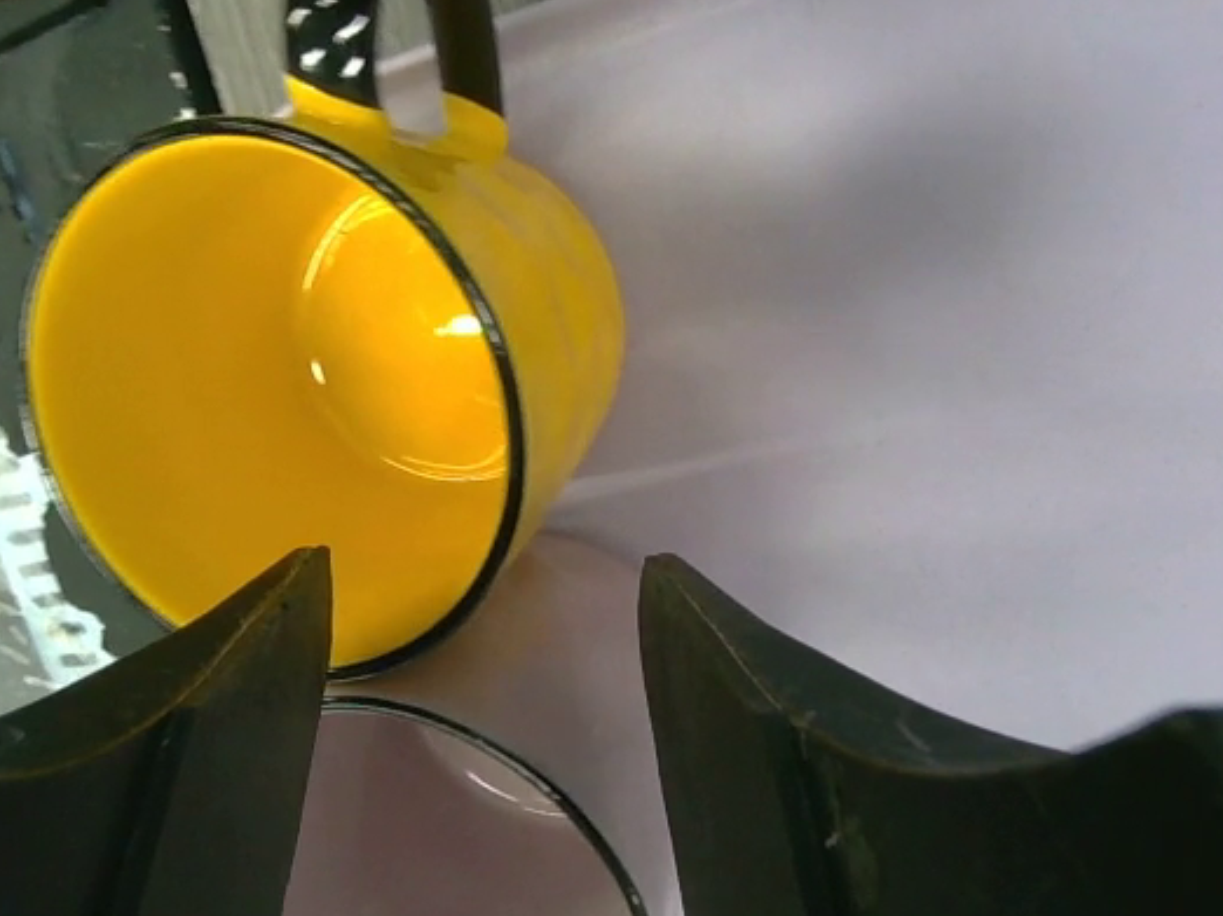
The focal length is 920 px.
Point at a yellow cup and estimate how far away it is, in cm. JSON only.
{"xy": [324, 326], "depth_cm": 21.1}
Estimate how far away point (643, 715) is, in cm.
16.9
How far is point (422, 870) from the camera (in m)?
0.216
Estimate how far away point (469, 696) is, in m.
0.152
